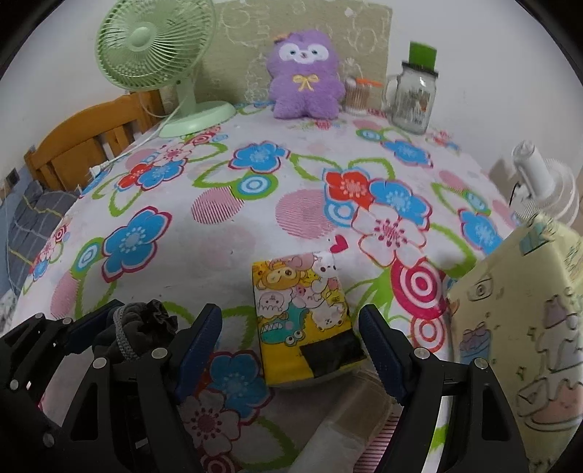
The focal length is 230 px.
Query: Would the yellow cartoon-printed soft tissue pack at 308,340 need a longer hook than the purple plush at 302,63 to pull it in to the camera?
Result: no
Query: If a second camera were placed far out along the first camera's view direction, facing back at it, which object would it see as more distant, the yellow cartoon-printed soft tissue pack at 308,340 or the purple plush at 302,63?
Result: the yellow cartoon-printed soft tissue pack
